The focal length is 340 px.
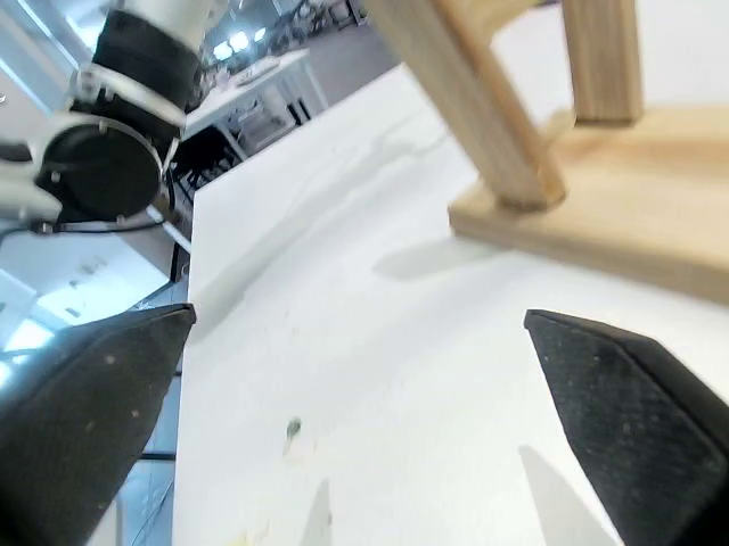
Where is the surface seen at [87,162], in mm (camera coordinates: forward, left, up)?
(236, 190, 88)

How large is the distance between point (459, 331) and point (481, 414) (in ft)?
0.160

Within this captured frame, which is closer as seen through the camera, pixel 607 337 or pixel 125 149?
pixel 607 337

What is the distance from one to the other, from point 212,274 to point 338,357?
9.13 inches

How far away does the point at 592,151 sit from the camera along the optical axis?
22.0cm

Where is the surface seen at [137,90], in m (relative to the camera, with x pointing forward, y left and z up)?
(0.240, 0.158, 0.139)

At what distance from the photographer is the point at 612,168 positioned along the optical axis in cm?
20.1

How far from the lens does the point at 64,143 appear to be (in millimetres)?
227

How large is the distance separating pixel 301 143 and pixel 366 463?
0.561 m

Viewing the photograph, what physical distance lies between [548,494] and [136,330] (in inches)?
5.50

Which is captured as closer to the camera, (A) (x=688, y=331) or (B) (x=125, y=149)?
(A) (x=688, y=331)

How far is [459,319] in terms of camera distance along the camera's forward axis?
0.642 ft

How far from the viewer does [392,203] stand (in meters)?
0.327

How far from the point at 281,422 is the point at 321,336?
61mm

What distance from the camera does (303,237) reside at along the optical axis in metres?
0.355

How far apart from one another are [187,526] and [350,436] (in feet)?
0.319

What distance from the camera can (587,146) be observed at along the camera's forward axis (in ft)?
0.742

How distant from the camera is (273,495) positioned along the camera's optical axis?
6.64 inches

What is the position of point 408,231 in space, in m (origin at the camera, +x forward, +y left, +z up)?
(0.281, -0.036, 0.048)

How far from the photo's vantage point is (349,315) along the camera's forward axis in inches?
9.37

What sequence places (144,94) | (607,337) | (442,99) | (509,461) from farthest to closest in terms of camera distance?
(144,94)
(442,99)
(509,461)
(607,337)

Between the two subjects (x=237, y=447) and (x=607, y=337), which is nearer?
(x=607, y=337)

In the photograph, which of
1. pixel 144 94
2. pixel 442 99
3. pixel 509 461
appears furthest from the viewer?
pixel 144 94
